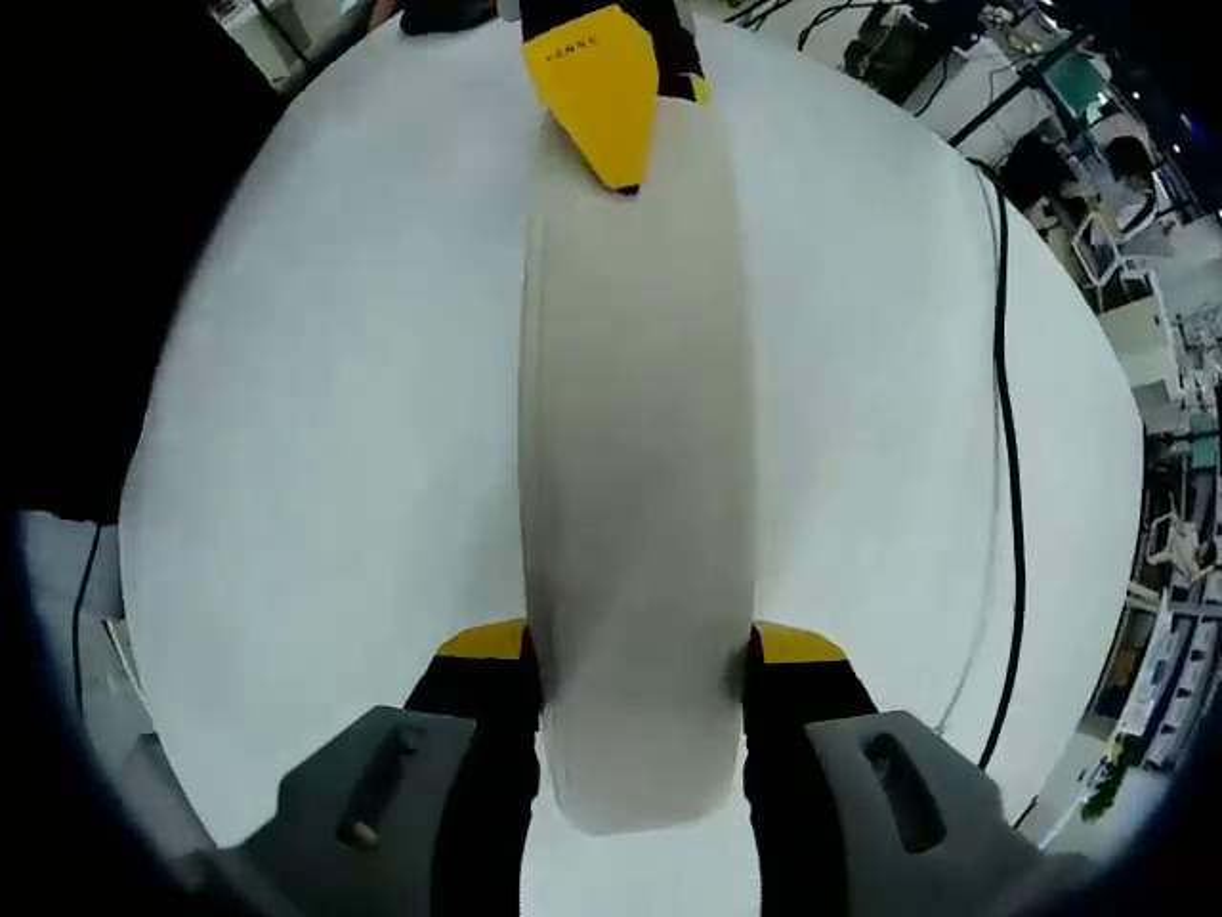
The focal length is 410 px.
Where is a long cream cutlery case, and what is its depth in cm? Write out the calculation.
Pixel: (642, 438)
Endpoints: (519, 467), (754, 462)
Apparent span = √((754 - 519)² + (467 - 462)²) = 235 px
True span ≈ 5.9 cm
Distance from the camera = focal length × true span / apparent span = 410 × 5.9 / 235 = 10.3 cm
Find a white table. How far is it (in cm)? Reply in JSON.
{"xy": [327, 384], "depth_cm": 13.3}
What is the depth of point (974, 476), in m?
0.162
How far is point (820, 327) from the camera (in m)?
0.156
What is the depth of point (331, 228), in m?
0.137
